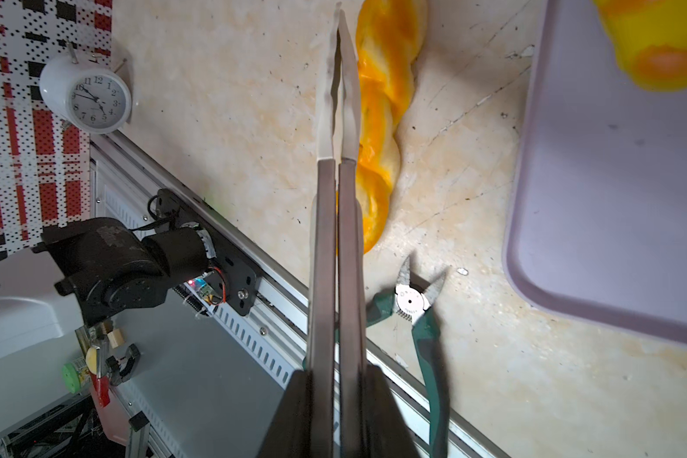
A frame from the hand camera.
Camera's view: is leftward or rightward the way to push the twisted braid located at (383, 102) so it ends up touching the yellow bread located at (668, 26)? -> rightward
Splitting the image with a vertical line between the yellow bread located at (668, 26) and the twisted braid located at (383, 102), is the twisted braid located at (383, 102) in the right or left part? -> left
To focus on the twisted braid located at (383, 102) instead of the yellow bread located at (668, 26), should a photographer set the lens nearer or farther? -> farther
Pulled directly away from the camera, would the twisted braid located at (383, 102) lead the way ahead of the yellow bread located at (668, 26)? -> yes
